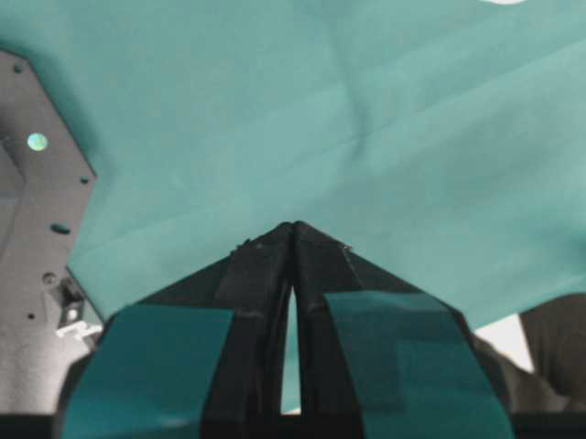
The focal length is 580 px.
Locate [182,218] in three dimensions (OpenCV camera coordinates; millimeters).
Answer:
(-74, 2, 430)

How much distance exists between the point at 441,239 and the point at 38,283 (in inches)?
16.38

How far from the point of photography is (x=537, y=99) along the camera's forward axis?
17.75 inches

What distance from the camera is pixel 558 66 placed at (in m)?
0.442

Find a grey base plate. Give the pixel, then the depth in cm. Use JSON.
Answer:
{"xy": [37, 229], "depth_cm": 40.0}

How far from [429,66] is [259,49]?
12.5cm

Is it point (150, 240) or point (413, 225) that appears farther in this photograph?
point (413, 225)

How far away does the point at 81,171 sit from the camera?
1.253ft

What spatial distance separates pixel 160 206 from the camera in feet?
1.383

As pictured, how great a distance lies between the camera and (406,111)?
0.431 m

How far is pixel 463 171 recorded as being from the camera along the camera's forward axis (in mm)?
465

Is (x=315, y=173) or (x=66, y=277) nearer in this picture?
(x=66, y=277)

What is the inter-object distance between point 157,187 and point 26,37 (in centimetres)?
12.7

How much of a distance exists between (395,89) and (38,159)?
9.84 inches

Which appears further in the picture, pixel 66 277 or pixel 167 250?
pixel 167 250

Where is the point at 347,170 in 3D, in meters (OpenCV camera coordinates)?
(0.048, -0.034, 0.441)

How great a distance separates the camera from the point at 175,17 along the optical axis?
36.8 cm

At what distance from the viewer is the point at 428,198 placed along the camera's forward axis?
0.468 m
